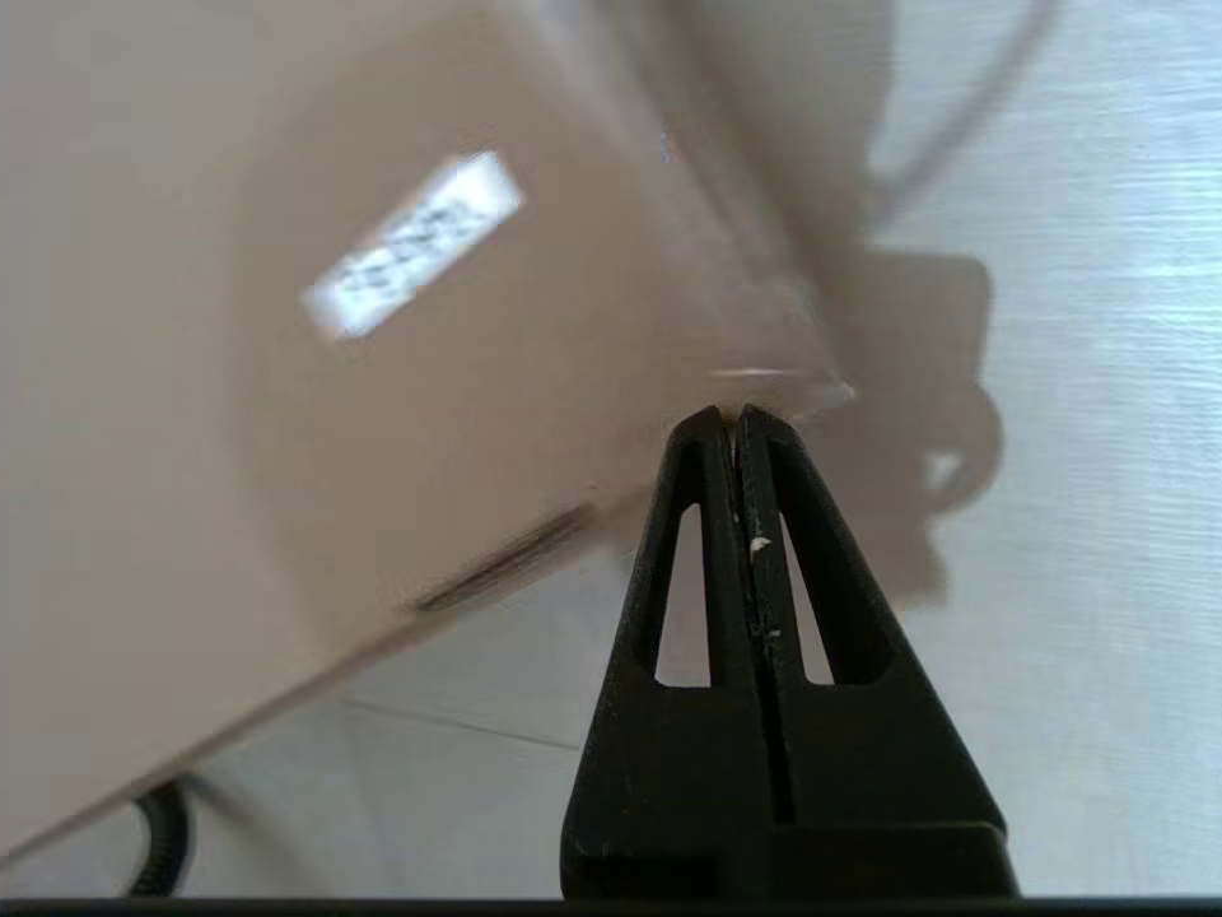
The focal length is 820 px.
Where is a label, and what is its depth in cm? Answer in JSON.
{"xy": [414, 242], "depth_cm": 21.5}
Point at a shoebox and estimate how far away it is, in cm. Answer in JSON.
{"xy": [166, 381], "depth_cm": 26.7}
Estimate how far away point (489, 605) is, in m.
0.268
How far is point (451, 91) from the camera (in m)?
0.197
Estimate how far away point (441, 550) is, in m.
0.257
